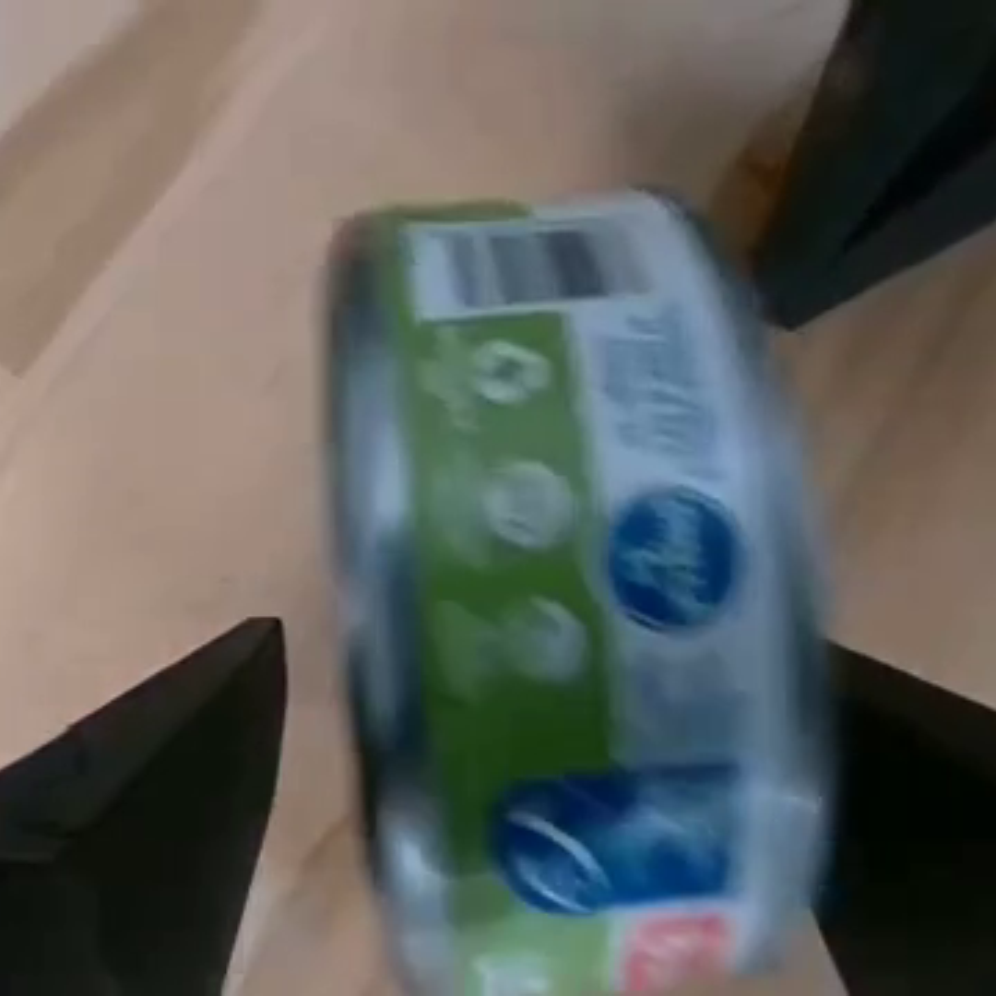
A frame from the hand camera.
<question>Find the depth of the plain-lidded tin seen at column 576, row 571. (in inches) Round it.</question>
<answer>3 inches</answer>
<question>Homework: in the wrist camera image, how far above or below the gripper axis is the plain-lidded tin seen at column 576, row 571, in inches? Round it.</question>
<answer>1 inch up</answer>
